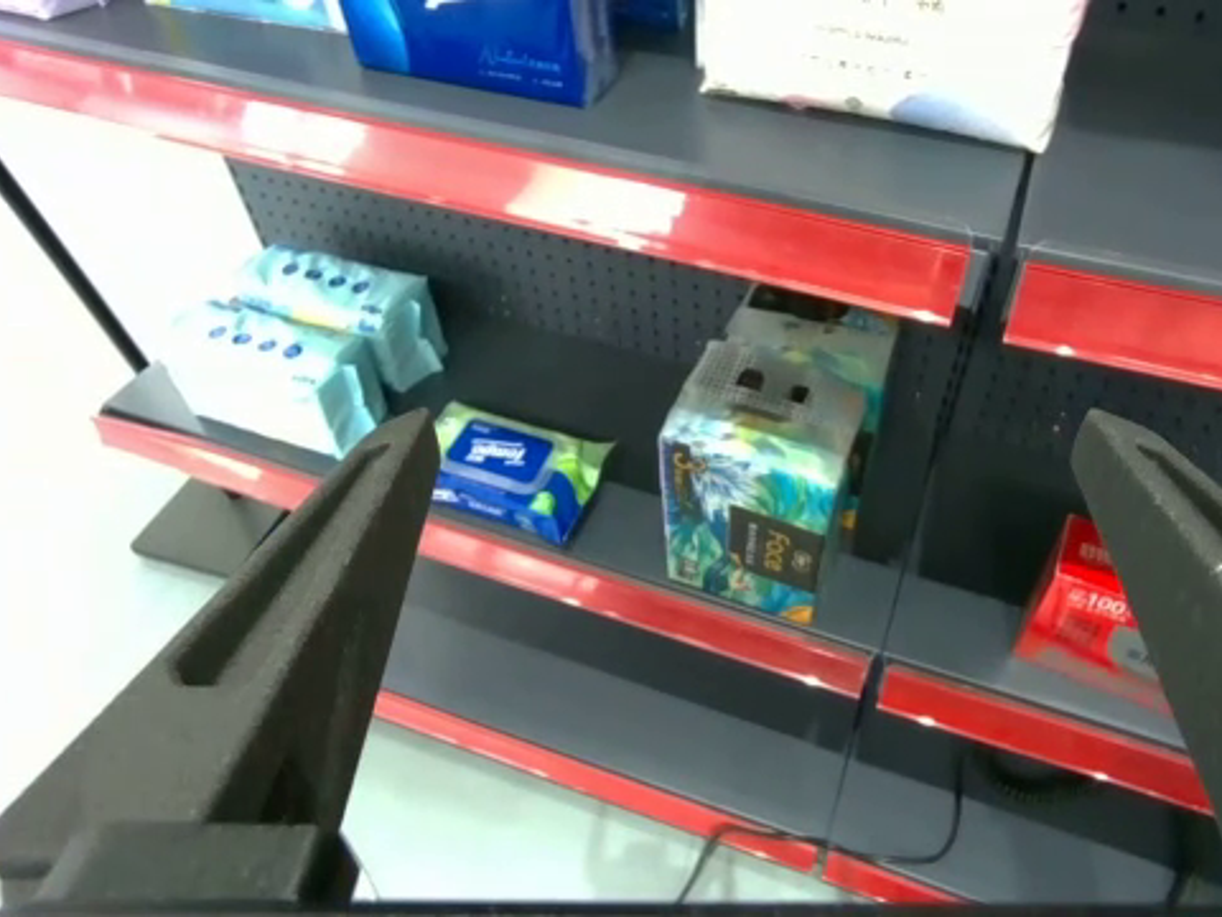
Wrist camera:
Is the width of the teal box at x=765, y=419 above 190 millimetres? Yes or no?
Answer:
No.
